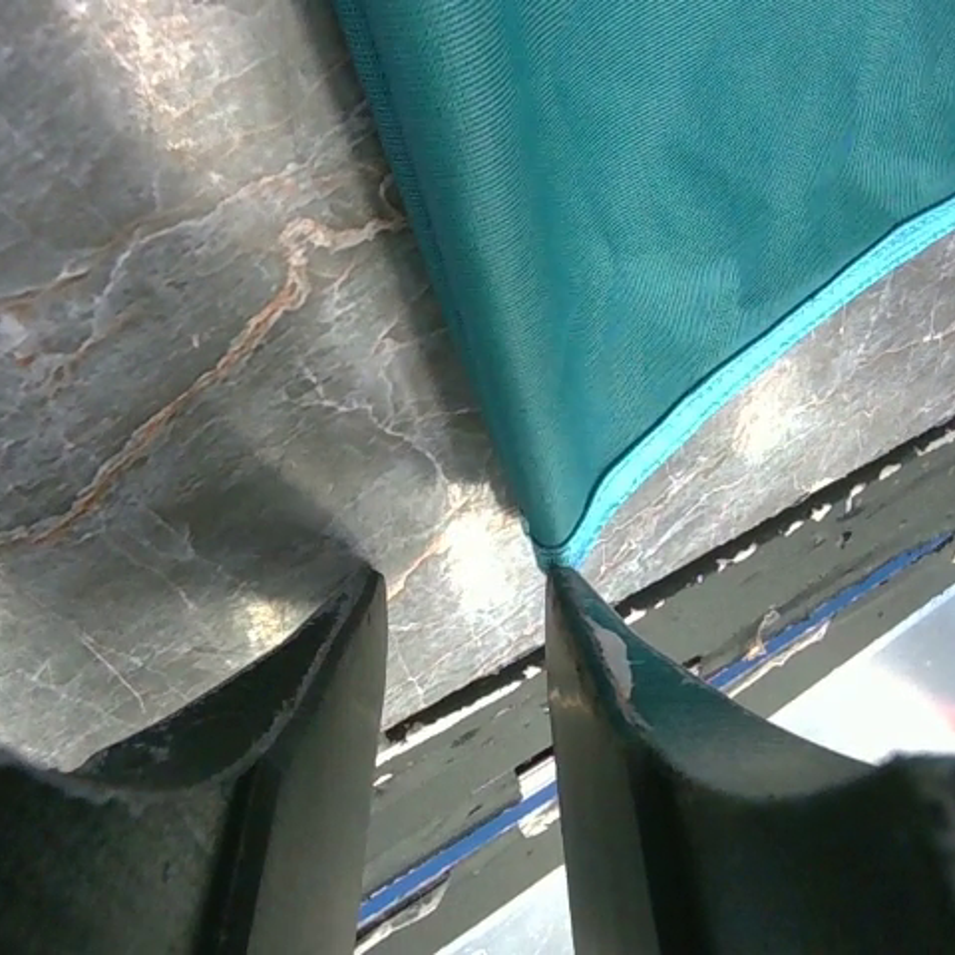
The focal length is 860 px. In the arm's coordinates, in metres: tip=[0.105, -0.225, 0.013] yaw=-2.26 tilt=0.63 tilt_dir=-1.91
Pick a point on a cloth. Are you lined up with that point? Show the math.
Cloth: at (677, 160)
Spot straight below the gripper: (428, 554)
Offset right in the picture ~ 0.041 m
Offset up in the picture ~ 0.065 m
Picture right, in the arm's axes = (cos(yaw), sin(yaw)) = (cos(-2.26), sin(-2.26)) = (-0.636, -0.772)
Picture up, in the arm's axes = (-sin(yaw), cos(yaw)) = (0.772, -0.636)
Move = offset right * picture right + offset up * picture up = 0.041 * (-0.636, -0.772) + 0.065 * (0.772, -0.636) = (0.024, -0.073) m
Goal = tip + move = (0.105, -0.225) + (0.024, -0.073) = (0.129, -0.298) m
Distance to move = sqrt(0.024**2 + (-0.073)**2) = 0.077 m
Lined up (within 0.02 m)? 0.077 >= 0.02, so no
